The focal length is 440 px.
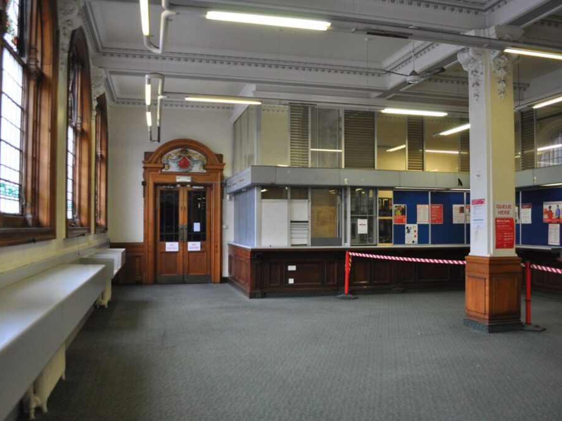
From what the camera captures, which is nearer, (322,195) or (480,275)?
(480,275)

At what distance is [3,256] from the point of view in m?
3.12

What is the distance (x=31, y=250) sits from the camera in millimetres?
3827

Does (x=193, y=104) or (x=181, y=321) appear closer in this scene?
(x=181, y=321)

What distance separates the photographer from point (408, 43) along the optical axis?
7368mm

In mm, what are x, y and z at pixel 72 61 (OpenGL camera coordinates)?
(-2935, 2100, -6172)

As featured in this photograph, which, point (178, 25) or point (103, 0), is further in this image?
point (178, 25)

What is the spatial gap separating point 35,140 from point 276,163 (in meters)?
4.86

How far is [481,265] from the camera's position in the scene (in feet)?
18.9

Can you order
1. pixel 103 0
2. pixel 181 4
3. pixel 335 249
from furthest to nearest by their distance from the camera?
1. pixel 335 249
2. pixel 103 0
3. pixel 181 4

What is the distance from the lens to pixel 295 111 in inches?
343

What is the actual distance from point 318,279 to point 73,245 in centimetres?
452

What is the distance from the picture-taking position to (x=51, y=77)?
4.44m

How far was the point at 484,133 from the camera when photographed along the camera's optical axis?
5.77 metres

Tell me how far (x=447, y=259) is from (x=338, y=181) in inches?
115

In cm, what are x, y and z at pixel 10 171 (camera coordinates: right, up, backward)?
(-230, 33, -372)

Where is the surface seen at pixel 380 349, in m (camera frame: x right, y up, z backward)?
(1.09, -1.53, -4.85)

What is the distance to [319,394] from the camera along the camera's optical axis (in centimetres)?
353

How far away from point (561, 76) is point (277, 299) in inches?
265

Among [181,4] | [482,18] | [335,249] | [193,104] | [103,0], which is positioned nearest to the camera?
[181,4]

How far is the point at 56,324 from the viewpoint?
2.38m

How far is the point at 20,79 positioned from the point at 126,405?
3.00 meters

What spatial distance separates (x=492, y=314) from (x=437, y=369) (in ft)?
6.30
